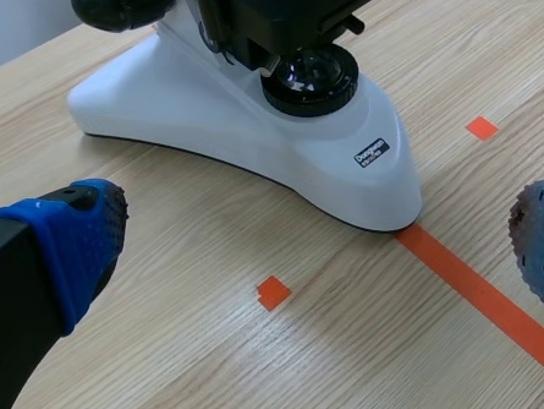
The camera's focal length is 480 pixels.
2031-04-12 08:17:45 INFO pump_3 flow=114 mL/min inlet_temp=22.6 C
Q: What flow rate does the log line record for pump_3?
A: The log line records a flow rate of 114 mL/min.
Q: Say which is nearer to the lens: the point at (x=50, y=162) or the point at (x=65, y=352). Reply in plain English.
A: The point at (x=65, y=352), it seems.
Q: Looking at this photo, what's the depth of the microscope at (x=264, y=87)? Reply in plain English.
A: Maybe 31.1 cm.
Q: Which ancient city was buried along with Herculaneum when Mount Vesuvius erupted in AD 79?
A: Pompeii was buried by the eruption of Mount Vesuvius in AD 79.
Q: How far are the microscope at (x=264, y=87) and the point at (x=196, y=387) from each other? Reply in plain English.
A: Straight line: 19.2 cm.
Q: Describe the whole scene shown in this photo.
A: A white microscope with black parts stands on a light wood-grain table, and only its lower part is in view. Orange tape marks the table, including a long strip and smaller pieces. Gripper fingers reach in from the left and right edges, the left one with a bright blue covering.
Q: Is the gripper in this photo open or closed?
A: The gripper is open, with a wide gap between its two fingers.
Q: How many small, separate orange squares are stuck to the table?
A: Two small squares
